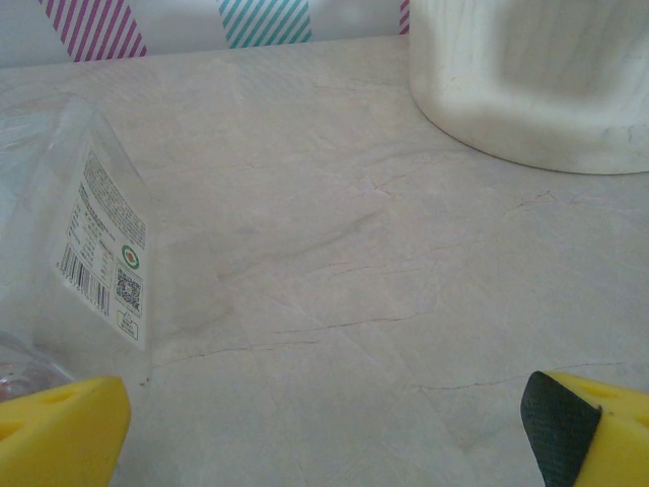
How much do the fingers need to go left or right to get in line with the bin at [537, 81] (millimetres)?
Right: 114 millimetres

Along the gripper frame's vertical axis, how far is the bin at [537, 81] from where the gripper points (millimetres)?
Up: 57 millimetres

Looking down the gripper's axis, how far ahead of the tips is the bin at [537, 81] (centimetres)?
~16.1 centimetres

